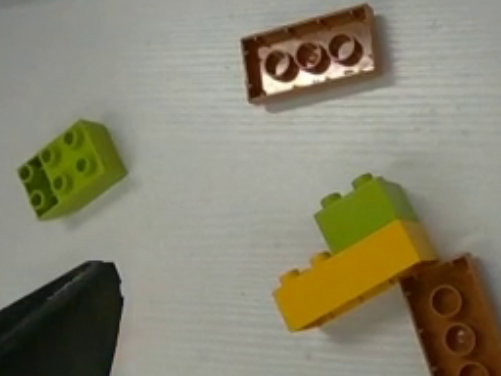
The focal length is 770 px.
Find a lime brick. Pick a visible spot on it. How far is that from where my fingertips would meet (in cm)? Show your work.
Where the fingertips would meet: at (316, 279), depth ≈ 14.9 cm
Lime brick: at (347, 218), depth ≈ 31.2 cm
Forward = object depth − fingertip depth = 31.2 − 14.9 = 16.3 cm
Right of the fingertips ≈ 1.3 cm
Down from the fingertips ≈ -0.2 cm
Distance = √(forward² + right² + down²) = √(16.3² + 1.3² + (-0.2)²) = 16.4 cm
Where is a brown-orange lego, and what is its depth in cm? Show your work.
Location: (460, 335)
Opposite edges: (423, 354), (499, 327)
Size in the image = √((499 − 423)² + (354 − 327)²) = 81 px
Actual size ≈ 3.3 cm
Depth = focal length × actual size / size in the image = 770 × 3.3 / 81 = 31.4 cm
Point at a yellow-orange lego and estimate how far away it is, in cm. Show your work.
Location: (312, 296)
Opposite edges: (342, 251), (366, 298)
Size in the image = √((366 − 342)² + (298 − 251)²) = 53 px
Actual size ≈ 2.1 cm
Depth = focal length × actual size / size in the image = 770 × 2.1 / 53 = 30.5 cm
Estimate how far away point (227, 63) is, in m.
0.375
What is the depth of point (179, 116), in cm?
38.2
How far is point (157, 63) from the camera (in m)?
0.391
